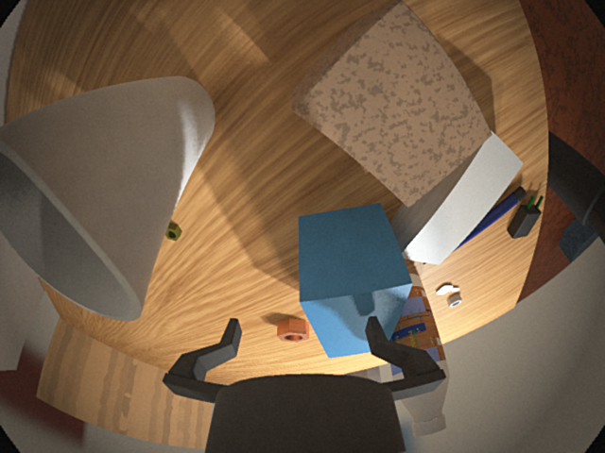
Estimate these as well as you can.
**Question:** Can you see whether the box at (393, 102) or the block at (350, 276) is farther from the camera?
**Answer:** The block is further.

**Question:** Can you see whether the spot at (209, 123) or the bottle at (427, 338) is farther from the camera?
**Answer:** The bottle at (427, 338) is further.

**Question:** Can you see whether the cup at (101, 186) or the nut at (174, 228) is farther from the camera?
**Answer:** The nut is further.

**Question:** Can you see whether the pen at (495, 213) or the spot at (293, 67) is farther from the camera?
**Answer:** The pen at (495, 213) is further.

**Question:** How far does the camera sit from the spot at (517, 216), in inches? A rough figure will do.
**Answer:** Its depth is about 6 inches.

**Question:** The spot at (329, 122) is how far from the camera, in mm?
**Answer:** I'd say 66 millimetres.

